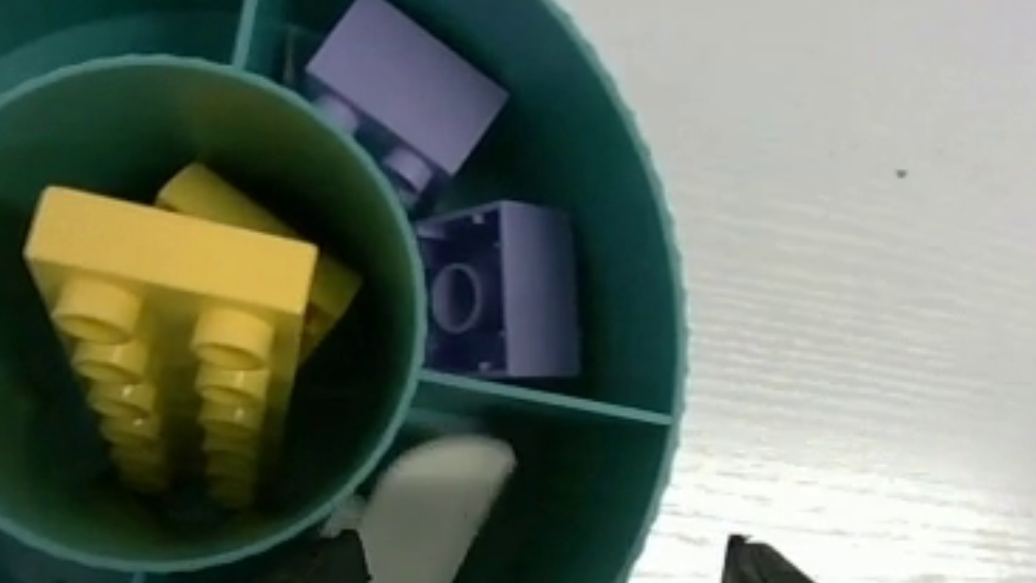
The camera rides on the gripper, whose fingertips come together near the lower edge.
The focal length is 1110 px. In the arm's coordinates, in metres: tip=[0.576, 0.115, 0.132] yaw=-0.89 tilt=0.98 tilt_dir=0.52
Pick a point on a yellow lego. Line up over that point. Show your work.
Yellow lego: at (174, 312)
Going straight down, the gripper lands at: (475, 557)
Gap right in the image ≈ -0.047 m
Gap up in the image ≈ 0.032 m
Image right, in the arm's axes = (cos(yaw), sin(yaw)) = (cos(-0.89), sin(-0.89)) = (0.629, -0.777)
Image up, in the arm's axes = (-sin(yaw), cos(yaw)) = (0.777, 0.629)
Move = gap right × image right + gap up × image up = -0.047 × (0.629, -0.777) + 0.032 × (0.777, 0.629) = (-0.005, 0.057) m
Goal = tip + move = (0.576, 0.115) + (-0.005, 0.057) = (0.571, 0.172) m
Length of the move = √((-0.005)² + 0.057²) = 0.057 m
Lined up before moving (within 0.02 m)? 0.057 ≥ 0.02, so no
